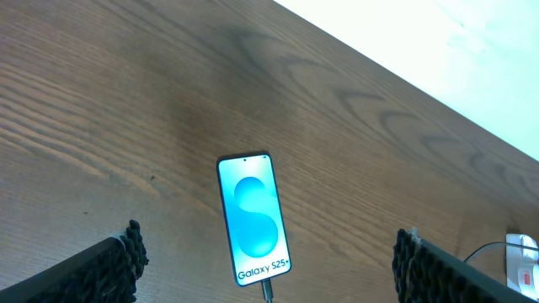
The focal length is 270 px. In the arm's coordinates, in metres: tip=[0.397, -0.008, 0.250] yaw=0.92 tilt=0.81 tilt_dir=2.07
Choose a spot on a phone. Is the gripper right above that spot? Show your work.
Phone: at (249, 196)
Where the gripper would land: (184, 232)
Gap right in the image ~ 0.075 m
Gap up in the image ~ 0.046 m
Image right, in the arm's axes = (cos(yaw), sin(yaw)) = (cos(0.92), sin(0.92)) = (0.606, 0.796)
Image up, in the arm's axes = (-sin(yaw), cos(yaw)) = (-0.796, 0.606)
Move = gap right * image right + gap up * image up = 0.075 * (0.606, 0.796) + 0.046 * (-0.796, 0.606) = (0.009, 0.088) m
New position = tip + move = (0.397, -0.008) + (0.009, 0.088) = (0.406, 0.080) m
Distance to move = sqrt(0.009**2 + 0.088**2) = 0.088 m
Lined up (within 0.02 m)? 0.088 >= 0.02, so no
